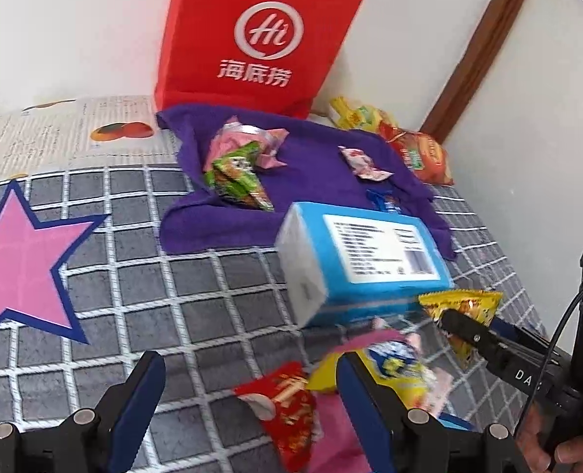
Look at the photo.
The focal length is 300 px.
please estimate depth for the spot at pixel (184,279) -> It's 22.2cm away.
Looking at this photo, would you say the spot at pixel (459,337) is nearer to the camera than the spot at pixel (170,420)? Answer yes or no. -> No
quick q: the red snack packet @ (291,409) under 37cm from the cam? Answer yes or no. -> Yes
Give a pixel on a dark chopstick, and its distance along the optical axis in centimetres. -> This photo doesn't show any dark chopstick.
